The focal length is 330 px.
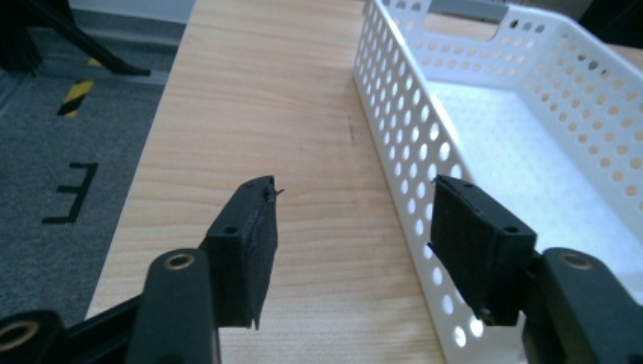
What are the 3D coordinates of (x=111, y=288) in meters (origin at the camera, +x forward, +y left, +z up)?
(0.160, 0.103, -0.052)

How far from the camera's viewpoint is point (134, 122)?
3.359 ft

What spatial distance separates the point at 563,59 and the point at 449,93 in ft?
0.348

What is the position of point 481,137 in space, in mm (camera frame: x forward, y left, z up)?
(301, -147, 41)

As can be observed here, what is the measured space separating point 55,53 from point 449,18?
1334mm

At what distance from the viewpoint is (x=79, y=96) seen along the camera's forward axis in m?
1.052

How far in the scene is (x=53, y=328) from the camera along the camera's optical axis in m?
0.052

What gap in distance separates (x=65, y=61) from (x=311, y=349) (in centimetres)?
142.1

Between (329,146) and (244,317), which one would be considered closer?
(244,317)

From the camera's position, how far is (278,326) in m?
0.164

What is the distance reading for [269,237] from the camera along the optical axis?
8.9 cm

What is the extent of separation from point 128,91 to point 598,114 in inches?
48.85

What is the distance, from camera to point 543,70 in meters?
0.334

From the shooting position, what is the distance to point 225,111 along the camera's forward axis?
10.23 inches

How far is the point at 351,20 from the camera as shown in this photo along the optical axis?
417 millimetres

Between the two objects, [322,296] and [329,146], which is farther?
[329,146]

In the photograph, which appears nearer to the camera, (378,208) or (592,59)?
(378,208)
